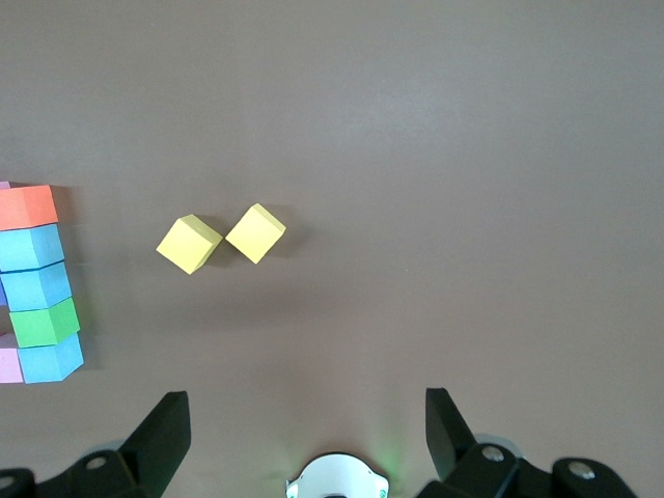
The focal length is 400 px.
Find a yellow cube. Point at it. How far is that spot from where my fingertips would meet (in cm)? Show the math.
Where the fingertips would meet: at (307, 396), depth ~ 16.4 cm
Yellow cube: at (190, 241), depth ~ 59.2 cm
Ahead = object depth - fingertip depth = 59.2 - 16.4 = 42.8 cm
Right of the fingertips ~ -20.2 cm
Down from the fingertips ~ -7.4 cm
Total distance = sqrt(ahead**2 + right**2 + down**2) = sqrt(42.8**2 + (-20.2)**2 + (-7.4)**2) = 47.9 cm
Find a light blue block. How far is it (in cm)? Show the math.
Location: (28, 248)
Edges: (27, 228), (32, 268)
Size in the image = sqrt((32 - 27)**2 + (268 - 228)**2) = 40 px
Physical size ~ 6.1 cm
Depth = focal length * physical size / size in the image = 400 * 6.1 / 40 = 61.0 cm
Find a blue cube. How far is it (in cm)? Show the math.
Location: (33, 289)
Edges: (32, 269), (40, 308)
Size in the image = sqrt((40 - 32)**2 + (308 - 269)**2) = 40 px
Physical size ~ 6.1 cm
Depth = focal length * physical size / size in the image = 400 * 6.1 / 40 = 61.0 cm
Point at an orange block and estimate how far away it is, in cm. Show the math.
Location: (26, 206)
Edges: (25, 186), (29, 228)
Size in the image = sqrt((29 - 25)**2 + (228 - 186)**2) = 42 px
Physical size ~ 6.1 cm
Depth = focal length * physical size / size in the image = 400 * 6.1 / 42 = 58.1 cm
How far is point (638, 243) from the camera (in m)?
0.65
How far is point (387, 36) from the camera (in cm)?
59.0
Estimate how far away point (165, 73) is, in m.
0.60
